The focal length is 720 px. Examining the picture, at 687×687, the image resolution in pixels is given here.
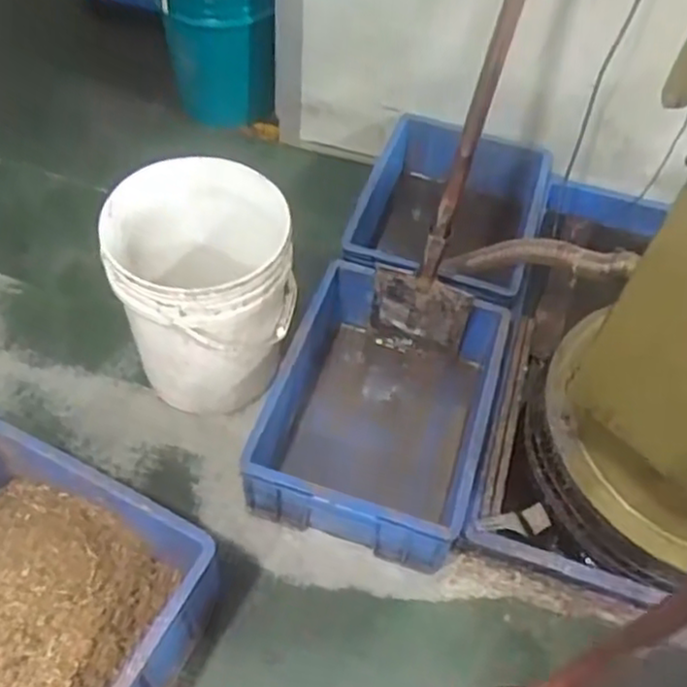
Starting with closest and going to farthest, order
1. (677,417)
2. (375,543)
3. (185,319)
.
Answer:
(677,417), (185,319), (375,543)

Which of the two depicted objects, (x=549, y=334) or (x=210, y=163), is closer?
(x=210, y=163)

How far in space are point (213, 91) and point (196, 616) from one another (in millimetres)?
1214

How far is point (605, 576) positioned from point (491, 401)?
1.168 ft

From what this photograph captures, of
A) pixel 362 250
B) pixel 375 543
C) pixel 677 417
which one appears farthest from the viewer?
pixel 362 250

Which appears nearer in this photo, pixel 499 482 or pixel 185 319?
pixel 185 319

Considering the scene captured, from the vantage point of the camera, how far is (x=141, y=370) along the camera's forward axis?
1405 millimetres

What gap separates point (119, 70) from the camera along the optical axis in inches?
71.10

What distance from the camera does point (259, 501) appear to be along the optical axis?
1.224 metres

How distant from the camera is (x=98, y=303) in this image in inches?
55.01

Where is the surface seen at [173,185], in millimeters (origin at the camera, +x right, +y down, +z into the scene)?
(-277, -256, 1174)

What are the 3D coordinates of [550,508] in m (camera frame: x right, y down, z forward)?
(0.350, 0.280, 1.221)

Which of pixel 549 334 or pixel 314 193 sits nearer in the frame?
pixel 549 334

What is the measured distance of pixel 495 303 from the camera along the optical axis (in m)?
1.372

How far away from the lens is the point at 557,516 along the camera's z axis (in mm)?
1202

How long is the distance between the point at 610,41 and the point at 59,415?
50.92 inches

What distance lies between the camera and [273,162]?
1.731 m

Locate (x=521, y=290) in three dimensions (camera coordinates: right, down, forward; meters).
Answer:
(0.341, -0.101, 1.380)

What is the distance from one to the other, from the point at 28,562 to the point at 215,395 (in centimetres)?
43.0

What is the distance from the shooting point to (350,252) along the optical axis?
4.602 ft

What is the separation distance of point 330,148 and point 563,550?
3.470 ft

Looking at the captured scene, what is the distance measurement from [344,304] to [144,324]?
1.416ft

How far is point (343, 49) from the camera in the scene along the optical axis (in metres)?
1.500
